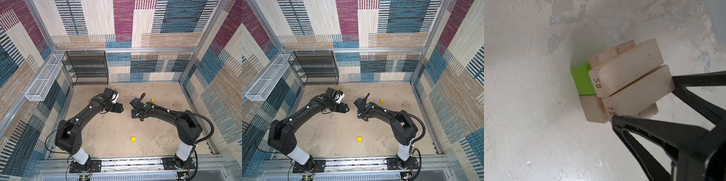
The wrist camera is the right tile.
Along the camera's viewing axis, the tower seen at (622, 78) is 0.225 meters out.
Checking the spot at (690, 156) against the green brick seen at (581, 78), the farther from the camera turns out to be the green brick seen at (581, 78).
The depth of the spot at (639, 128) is 0.194 meters.
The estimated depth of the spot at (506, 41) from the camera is 0.215 meters.
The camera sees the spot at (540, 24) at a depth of 0.238 meters.
